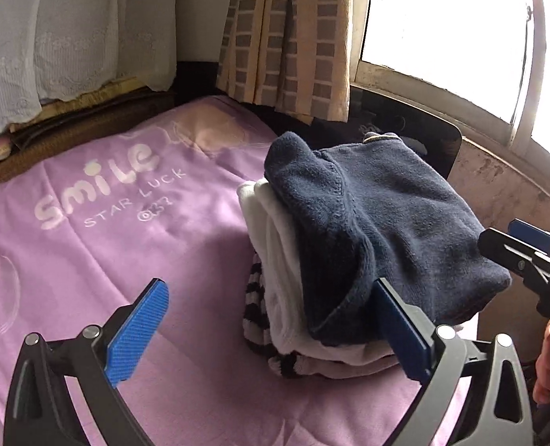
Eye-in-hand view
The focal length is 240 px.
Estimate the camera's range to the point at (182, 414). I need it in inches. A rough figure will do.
5 inches
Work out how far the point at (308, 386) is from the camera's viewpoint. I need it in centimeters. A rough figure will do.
16 centimeters
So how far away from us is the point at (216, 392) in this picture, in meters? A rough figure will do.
0.15 meters
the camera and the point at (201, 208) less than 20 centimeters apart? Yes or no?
No
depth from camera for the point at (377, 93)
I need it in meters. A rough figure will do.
0.47 meters
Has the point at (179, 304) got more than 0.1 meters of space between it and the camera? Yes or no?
Yes
